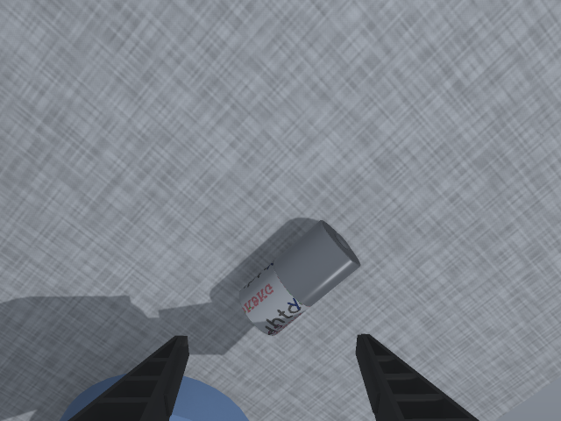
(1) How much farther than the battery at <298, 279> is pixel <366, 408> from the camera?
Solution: Depth difference is 57 mm.
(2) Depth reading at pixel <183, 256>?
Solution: Roughly 170 mm.
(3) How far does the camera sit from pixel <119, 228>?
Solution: 165 mm.
